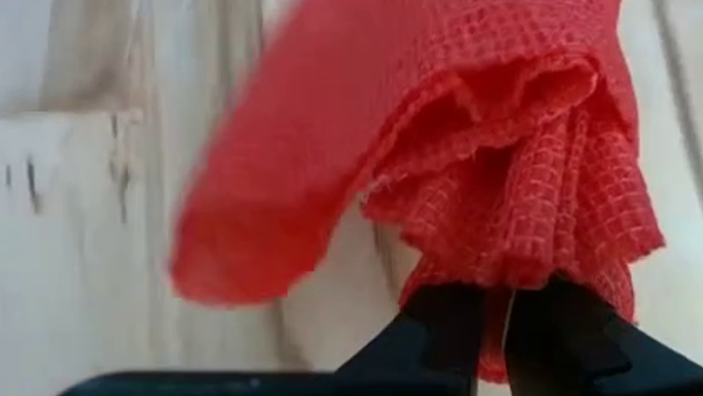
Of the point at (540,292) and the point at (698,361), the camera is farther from the point at (698,361).
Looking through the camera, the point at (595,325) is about 2.6 in away.
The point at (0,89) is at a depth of 6.5 in.
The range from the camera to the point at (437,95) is 3.2 in.
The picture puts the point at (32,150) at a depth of 6.3 in.
